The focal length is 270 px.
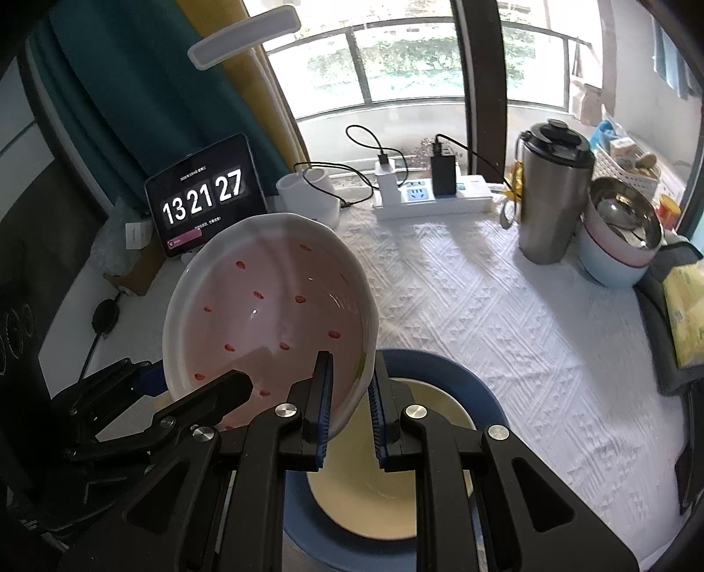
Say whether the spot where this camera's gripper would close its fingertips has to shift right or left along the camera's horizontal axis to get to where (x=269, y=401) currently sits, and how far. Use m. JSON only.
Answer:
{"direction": "left", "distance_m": 0.048}

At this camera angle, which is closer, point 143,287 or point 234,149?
point 234,149

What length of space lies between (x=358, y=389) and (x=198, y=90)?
483 mm

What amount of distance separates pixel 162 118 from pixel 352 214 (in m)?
0.421

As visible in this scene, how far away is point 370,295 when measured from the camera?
0.103m

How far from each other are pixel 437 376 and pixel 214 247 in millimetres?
168

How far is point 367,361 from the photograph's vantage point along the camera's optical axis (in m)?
0.094

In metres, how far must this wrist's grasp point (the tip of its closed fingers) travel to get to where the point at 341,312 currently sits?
0.029

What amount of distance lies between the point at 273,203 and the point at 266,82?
243mm

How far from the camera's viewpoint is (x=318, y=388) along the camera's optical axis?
92 mm

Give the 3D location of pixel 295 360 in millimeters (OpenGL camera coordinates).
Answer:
(-31, -44, -155)

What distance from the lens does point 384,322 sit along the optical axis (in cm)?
29.9

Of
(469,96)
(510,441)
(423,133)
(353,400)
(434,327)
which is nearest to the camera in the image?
(510,441)

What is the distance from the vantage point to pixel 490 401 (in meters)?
0.147

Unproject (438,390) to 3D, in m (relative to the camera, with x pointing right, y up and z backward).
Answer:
(0.058, -0.066, -0.157)

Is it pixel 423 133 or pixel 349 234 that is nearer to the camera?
pixel 349 234

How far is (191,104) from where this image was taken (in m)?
0.330

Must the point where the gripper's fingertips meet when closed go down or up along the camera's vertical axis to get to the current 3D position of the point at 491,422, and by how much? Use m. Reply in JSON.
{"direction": "down", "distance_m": 0.052}

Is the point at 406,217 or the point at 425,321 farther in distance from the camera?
the point at 406,217

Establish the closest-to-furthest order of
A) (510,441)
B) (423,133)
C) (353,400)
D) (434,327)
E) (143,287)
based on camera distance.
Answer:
(510,441) < (353,400) < (434,327) < (143,287) < (423,133)

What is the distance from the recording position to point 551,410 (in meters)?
0.185

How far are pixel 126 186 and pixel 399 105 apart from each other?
166.1 cm

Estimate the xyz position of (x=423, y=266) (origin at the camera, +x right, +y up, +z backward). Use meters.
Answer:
(0.096, 0.026, -0.333)

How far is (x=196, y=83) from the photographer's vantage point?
289 mm

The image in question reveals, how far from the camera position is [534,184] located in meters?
0.222

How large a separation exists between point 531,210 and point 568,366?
6.96 inches

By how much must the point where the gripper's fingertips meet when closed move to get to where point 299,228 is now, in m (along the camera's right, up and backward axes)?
(-0.025, 0.066, -0.002)
